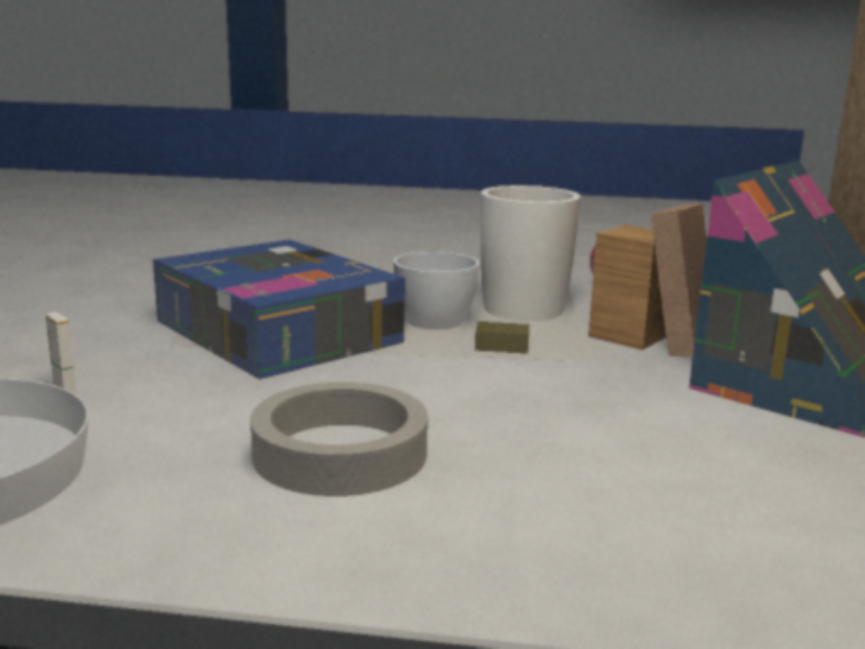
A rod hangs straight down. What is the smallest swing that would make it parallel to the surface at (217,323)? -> ~0°
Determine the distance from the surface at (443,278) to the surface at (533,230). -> ~8.6 cm
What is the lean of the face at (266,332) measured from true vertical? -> ~0°
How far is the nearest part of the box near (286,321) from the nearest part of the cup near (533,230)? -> ~10.1 cm
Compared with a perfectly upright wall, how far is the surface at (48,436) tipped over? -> ~90°
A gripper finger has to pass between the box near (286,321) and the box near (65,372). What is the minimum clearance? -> ~10.5 cm
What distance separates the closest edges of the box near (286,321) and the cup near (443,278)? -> ~2.1 cm
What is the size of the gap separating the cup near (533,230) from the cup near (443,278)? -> ~1.3 cm
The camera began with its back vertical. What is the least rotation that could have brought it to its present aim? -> ~18°
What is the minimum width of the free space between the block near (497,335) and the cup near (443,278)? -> ~2.4 cm
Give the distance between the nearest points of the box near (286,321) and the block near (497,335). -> ~5.5 cm
